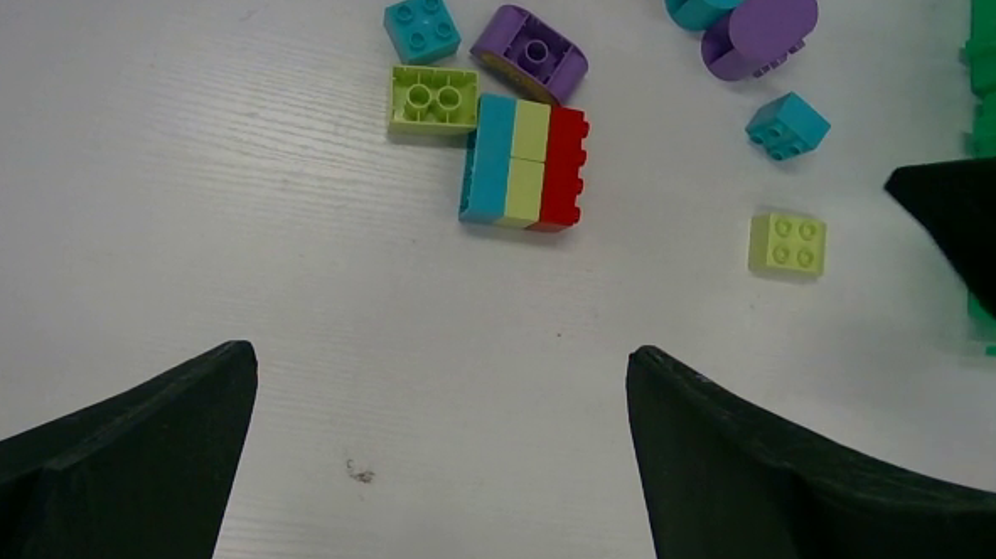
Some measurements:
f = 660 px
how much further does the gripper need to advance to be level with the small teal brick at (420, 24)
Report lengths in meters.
Estimated 0.249 m.
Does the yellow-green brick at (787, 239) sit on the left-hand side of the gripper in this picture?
no
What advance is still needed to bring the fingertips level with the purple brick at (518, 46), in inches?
9.9 in ahead.
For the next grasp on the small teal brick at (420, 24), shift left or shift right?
It's left for the small teal brick at (420, 24).
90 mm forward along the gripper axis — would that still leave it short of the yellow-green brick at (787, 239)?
yes
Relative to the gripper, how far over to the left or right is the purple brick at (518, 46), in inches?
I'd say 1.4 in to the right.
